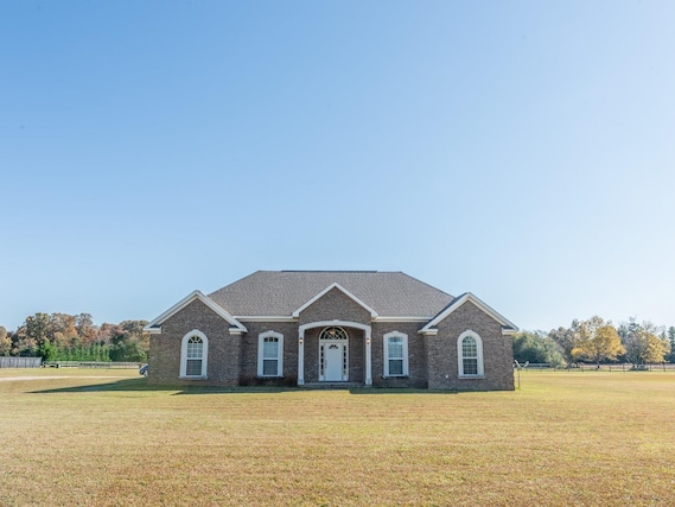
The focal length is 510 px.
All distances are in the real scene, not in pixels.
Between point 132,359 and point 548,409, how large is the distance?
232ft

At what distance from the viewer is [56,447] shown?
31.2ft

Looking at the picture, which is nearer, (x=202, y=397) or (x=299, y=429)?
(x=299, y=429)

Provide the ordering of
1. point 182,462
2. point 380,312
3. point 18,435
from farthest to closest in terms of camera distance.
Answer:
point 380,312 → point 18,435 → point 182,462

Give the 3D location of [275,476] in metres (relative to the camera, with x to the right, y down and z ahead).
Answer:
(-0.93, 3.38, 7.70)

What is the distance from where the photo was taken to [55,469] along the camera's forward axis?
7963 mm

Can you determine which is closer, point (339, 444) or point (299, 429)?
point (339, 444)

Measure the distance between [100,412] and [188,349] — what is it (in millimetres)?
11687

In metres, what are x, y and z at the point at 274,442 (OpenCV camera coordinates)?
(-1.26, 3.78, 10.16)

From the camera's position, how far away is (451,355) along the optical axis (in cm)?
2592

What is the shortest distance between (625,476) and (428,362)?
18082 mm

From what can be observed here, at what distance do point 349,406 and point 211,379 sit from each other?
37.1 feet

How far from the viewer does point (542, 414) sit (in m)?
14.8

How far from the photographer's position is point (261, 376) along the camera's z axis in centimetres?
2634

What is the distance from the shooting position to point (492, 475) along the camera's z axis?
784 centimetres

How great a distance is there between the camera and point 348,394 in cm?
2112

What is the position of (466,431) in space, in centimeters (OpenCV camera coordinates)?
(296, 409, 1162)

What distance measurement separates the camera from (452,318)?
1030 inches

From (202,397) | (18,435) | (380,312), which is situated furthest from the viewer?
(380,312)

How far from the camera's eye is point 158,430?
11.4 metres

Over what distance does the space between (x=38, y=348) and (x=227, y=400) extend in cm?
7355

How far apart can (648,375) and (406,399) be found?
4037 centimetres
